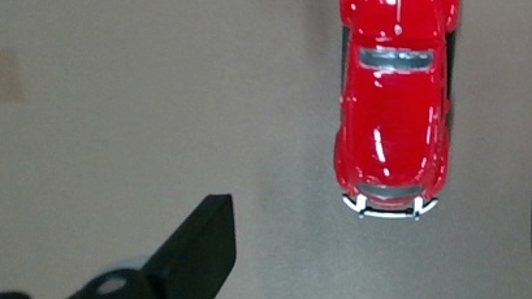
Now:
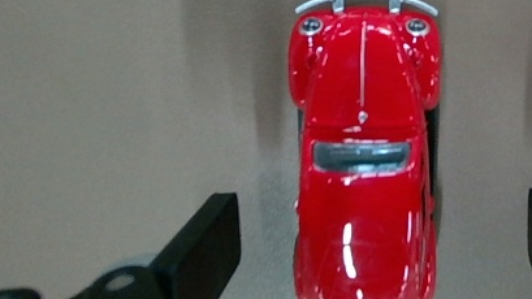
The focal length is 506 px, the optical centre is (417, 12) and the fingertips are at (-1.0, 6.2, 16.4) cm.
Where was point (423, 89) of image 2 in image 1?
[445, 14]
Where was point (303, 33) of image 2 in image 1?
out of view
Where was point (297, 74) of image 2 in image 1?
out of view
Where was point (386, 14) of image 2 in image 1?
out of view
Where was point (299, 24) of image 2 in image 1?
out of view
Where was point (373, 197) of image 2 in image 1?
[403, 90]
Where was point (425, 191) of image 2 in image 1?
[443, 93]
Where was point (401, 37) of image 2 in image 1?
out of view
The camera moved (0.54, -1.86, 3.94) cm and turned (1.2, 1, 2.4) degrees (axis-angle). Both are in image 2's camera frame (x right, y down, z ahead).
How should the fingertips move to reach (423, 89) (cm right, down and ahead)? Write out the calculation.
Same point in image 1: (445, 14)
Lens distortion: small
With the camera's turn undone = (445, 14) rotated by (-1.2, -1, -2.4) degrees = (436, 24)
Parallax in y = 24 − 89 = -65 px
Pixels from centre = 24 − 12 = 12 px
Depth = (focal length × move down − pixels from centre × move ahead) ÷ parallax = (506 × (-1.86) − 12 × 3.94) ÷ (-65) = (-941.16 − 47.28) ÷ (-65) = -988.44 ÷ (-65) = 15.2 cm
Right of the camera = (x − centre x) × depth ÷ focal length = (423 − 417) × 15.2 ÷ 506 = 0.2 cm
Down from the camera = (y − centre y) × depth ÷ focal length = (89 − 12) × 15.2 ÷ 506 = 2.3 cm
From the fingertips = (right, down, depth) − fingertips = (0.2, 2.3, 15.2) − (-1.0, 6.2, 16.4) = (1.2, -3.9, -1.2) cm
Between the fingers? no
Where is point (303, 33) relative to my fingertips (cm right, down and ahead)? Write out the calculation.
Same point in image 1: out of view, so can't triangulate
Depth by eye ≈ 14.6 cm
Right of the camera = (x − centre x) × depth ÷ focal length = (303 − 417) × 14.6 ÷ 506 = -3.3 cm
Down from the camera = (y − centre y) × depth ÷ focal length = (33 − 12) × 14.6 ÷ 506 = 0.6 cm
From the fingertips = (right, down, depth) − fingertips = (-3.3, 0.6, 14.6) − (-1.0, 6.2, 16.4) = (-2.3, -5.6, -1.8) cm
Between the fingers? no
